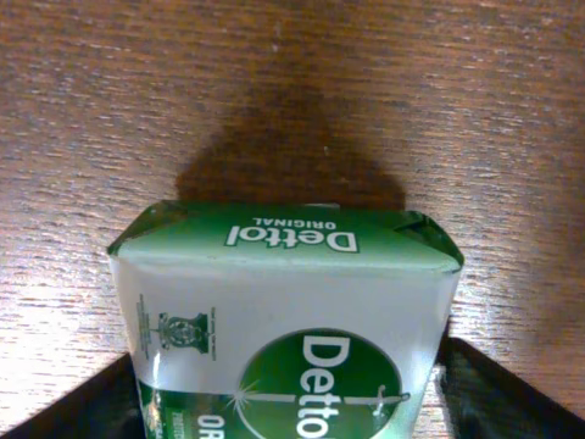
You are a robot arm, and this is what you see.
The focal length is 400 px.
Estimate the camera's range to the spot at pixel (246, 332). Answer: 6 centimeters.
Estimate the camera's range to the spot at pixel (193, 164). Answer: 8 centimeters.
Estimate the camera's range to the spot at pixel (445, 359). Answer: 9 centimeters.
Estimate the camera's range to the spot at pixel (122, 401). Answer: 8 centimeters.
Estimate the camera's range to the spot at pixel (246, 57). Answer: 7 centimeters.
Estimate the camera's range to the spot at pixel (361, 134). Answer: 8 centimeters.
